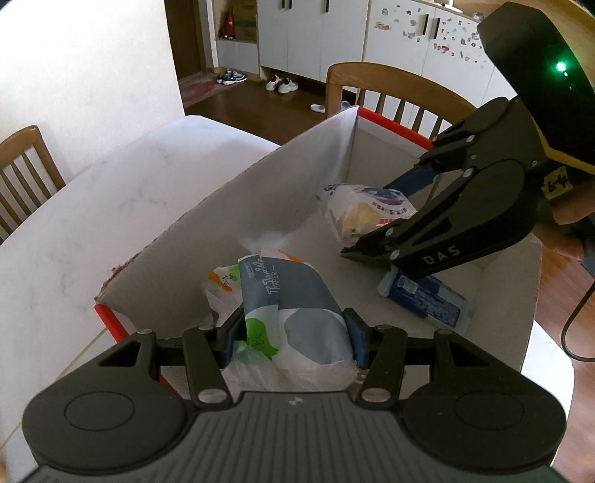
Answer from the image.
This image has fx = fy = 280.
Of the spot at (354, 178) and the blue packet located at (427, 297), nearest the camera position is the blue packet located at (427, 297).
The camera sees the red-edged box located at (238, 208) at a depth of 7.7 inches.
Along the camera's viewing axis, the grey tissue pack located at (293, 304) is 4.8 inches out.
